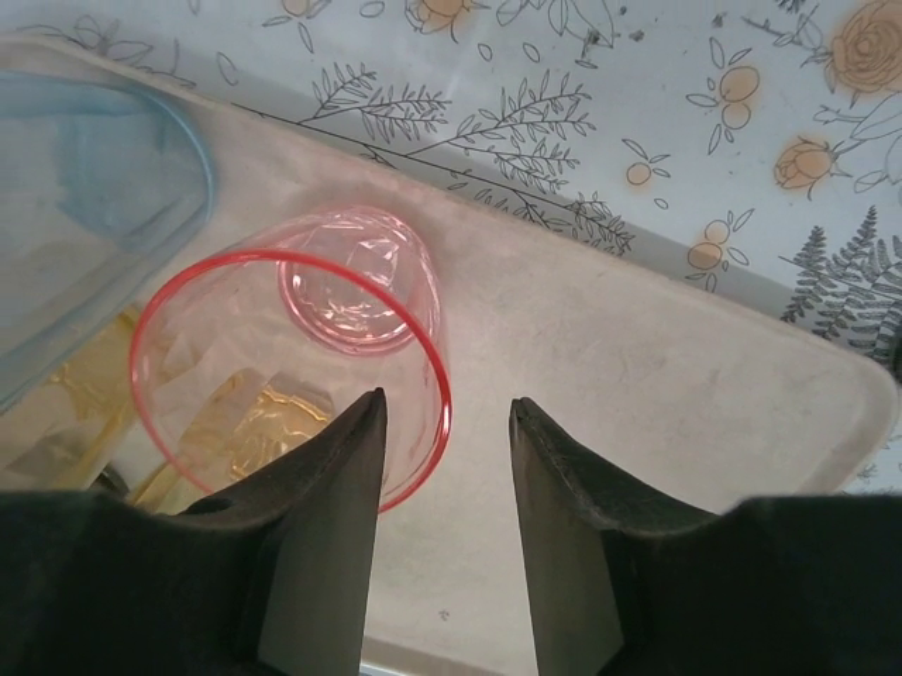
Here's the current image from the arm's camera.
Because of the dimpled pink tumbler located at [264, 338], which side of the frame is the safe lane, right or left?
Answer:
right
If the dimpled pink tumbler located at [264, 338] switched sides relative to the gripper, would it end up on the camera's left?
Answer:
no
